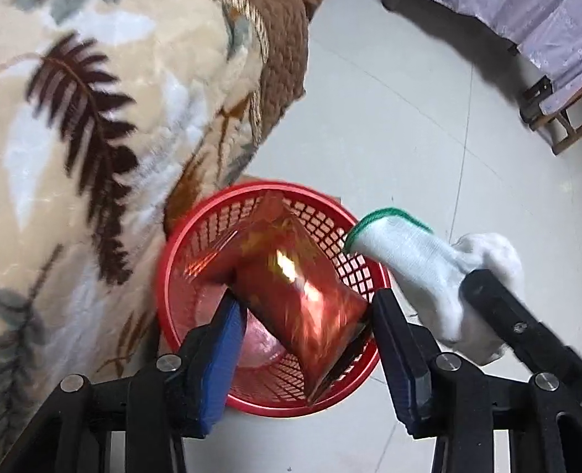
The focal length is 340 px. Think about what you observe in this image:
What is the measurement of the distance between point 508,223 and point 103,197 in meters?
1.122

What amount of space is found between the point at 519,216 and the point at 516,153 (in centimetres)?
33.7

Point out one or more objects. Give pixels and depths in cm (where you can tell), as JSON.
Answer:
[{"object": "glove", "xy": [413, 245], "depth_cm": 15.7}, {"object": "leaf-print blanket", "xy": [37, 90], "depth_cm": 15.1}, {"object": "shiny red snack packet", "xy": [297, 284], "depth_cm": 10.4}, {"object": "red mesh basket", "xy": [181, 251]}]

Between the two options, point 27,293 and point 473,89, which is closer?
point 27,293

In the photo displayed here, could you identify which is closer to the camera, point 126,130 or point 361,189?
point 126,130

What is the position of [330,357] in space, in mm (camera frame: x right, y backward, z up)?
(12, -103, -39)

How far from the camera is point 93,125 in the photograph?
16.8 cm

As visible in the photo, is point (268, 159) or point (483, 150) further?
point (483, 150)

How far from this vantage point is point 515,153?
113.3 cm

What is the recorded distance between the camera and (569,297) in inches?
37.51

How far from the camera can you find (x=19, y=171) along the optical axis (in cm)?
14.1

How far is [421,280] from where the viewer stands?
153mm

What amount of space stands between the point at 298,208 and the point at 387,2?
4.526ft

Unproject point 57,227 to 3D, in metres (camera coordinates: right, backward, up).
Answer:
(-0.129, -0.154, 0.002)

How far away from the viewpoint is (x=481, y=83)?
1.259 metres

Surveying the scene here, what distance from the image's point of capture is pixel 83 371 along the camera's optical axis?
0.767 ft

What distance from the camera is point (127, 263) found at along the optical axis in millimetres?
241

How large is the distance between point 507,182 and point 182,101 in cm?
117.7
